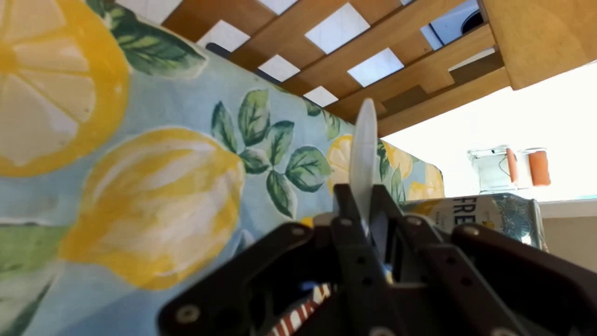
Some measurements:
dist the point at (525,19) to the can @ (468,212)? Estimated: 15.2 cm.
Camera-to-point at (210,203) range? I'd estimate 16.9 cm.
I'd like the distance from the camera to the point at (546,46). It's roughly 28.2 cm from the lens.
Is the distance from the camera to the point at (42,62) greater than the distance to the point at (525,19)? Nope
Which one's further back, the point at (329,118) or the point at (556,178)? The point at (556,178) lies farther out.
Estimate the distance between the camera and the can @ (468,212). I'd say 26.1 cm.
